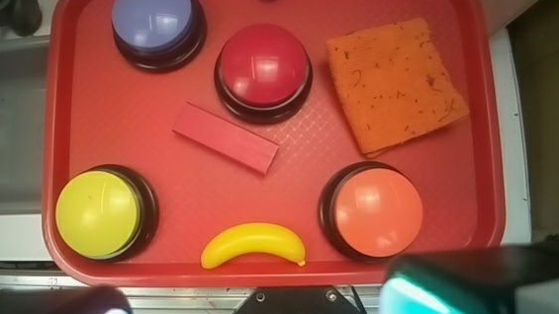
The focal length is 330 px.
I'm about to grab the red button at (262, 69). How wide is it? Tell me briefly. -> The real width of the red button at (262, 69) is roughly 2.9 in.
What depth would a depth sensor at the camera report for the red tray? Tell me briefly. -> The z-distance from the camera to the red tray is 11.9 in.
From the camera, how far is the orange button at (375, 211)? Tell me briefly. -> Relative to the camera, the orange button at (375, 211) sits at a depth of 10.4 in.
what depth is the orange cloth at
Tell me briefly. -> The distance between the lens and the orange cloth is 11.3 in.
